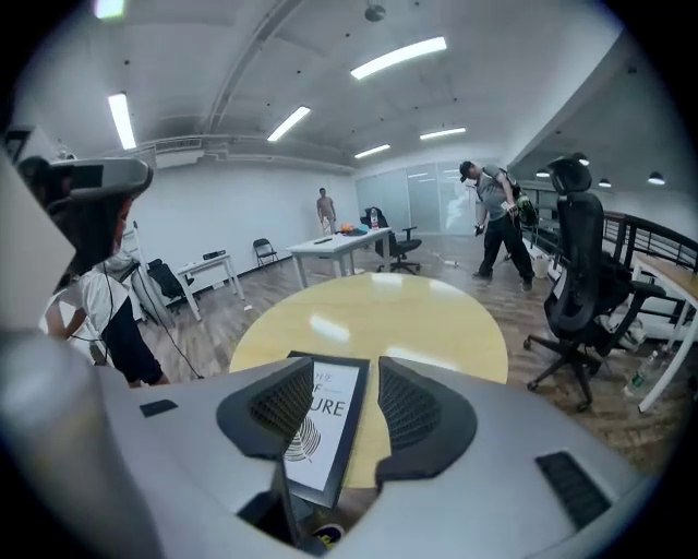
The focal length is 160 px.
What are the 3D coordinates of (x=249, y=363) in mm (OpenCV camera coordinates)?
(-207, 182, 299)

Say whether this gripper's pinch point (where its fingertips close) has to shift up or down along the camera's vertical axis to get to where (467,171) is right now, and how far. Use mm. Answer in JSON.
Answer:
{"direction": "up", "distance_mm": 1320}

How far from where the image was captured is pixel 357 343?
328 mm

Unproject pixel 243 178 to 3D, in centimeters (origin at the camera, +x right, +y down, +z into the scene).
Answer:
(-265.3, -254.7, 347.8)

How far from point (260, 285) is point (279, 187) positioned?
3042 millimetres

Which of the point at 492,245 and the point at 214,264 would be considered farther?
the point at 214,264

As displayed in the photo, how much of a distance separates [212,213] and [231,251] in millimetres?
1040

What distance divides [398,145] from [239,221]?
5.56 m

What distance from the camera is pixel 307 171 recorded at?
4.79 meters

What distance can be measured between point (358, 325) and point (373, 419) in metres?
0.22

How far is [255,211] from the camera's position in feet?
12.77

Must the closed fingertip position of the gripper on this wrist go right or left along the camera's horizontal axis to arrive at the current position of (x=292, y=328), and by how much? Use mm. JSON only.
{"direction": "left", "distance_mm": 132}

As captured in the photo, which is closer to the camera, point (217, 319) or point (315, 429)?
point (315, 429)

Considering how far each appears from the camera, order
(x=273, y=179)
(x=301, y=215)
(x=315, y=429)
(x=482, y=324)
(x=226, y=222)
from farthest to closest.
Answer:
(x=301, y=215) > (x=273, y=179) > (x=226, y=222) > (x=482, y=324) > (x=315, y=429)

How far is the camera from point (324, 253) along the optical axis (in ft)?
3.67

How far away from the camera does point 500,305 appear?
1.34 metres

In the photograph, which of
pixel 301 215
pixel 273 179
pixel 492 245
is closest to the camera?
pixel 492 245

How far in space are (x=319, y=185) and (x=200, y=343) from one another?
5.47 meters

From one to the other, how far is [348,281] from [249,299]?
244.3cm

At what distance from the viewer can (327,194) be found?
18.116ft

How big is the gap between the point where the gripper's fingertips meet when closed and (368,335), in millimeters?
253

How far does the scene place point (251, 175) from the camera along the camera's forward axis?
3.60 metres

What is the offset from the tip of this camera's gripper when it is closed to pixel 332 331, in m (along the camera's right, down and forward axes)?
(-0.028, 0.073, 0.268)

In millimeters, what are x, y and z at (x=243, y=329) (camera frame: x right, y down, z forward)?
(-1190, 598, 1684)

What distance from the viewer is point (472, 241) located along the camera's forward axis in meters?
3.73

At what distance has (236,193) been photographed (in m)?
3.43

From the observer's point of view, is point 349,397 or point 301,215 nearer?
point 349,397
